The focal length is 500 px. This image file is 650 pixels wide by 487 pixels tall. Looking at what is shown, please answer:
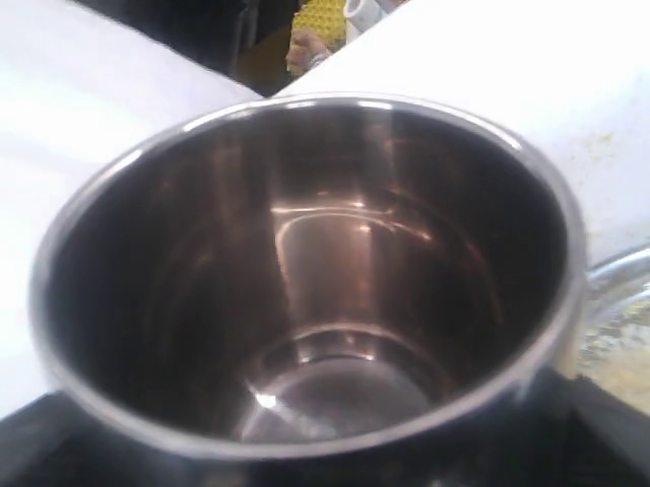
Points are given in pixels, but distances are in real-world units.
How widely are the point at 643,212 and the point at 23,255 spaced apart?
55.5 cm

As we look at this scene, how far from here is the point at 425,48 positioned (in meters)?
0.472

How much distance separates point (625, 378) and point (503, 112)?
0.673 feet

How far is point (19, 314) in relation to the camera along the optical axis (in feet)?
1.660

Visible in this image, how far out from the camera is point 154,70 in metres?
0.726

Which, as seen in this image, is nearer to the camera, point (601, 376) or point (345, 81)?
point (601, 376)

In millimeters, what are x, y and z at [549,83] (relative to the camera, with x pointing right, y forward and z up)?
(162, 361, 99)

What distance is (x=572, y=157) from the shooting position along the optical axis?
325 mm

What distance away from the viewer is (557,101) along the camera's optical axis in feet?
1.149

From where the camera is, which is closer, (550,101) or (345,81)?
(550,101)

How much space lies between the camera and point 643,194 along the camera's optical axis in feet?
0.941

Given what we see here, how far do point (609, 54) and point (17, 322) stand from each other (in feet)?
1.839

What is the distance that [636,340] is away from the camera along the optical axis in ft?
0.839

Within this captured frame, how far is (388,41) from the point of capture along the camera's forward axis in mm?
512

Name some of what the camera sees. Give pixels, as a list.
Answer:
- cup [306,275]

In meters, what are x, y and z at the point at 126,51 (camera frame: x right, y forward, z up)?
(-0.275, 0.705, 0.238)

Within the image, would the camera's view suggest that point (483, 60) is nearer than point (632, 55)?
No

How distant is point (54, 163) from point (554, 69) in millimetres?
527
